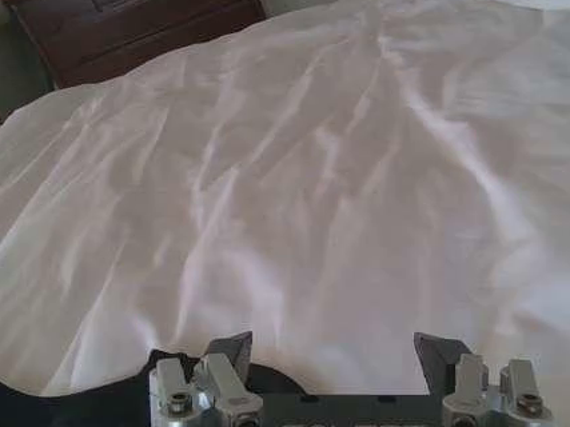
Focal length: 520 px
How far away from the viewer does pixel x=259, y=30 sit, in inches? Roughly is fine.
About 47 in.
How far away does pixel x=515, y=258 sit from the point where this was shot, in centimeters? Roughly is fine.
About 36 cm.
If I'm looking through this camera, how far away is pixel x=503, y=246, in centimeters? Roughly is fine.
About 37 cm.
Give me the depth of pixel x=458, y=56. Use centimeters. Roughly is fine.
About 68 cm.
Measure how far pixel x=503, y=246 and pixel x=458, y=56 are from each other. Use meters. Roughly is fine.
About 0.40 m.
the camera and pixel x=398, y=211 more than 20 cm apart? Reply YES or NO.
YES.
